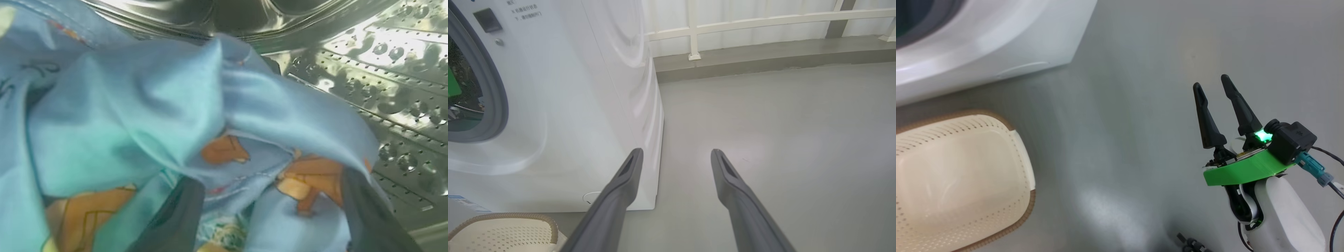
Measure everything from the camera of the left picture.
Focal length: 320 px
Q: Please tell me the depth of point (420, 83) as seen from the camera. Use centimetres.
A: 23.8 cm
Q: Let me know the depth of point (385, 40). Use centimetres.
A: 27.6 cm
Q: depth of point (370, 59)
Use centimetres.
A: 27.9 cm
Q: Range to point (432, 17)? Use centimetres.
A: 25.0 cm
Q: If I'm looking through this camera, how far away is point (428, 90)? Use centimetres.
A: 23.1 cm
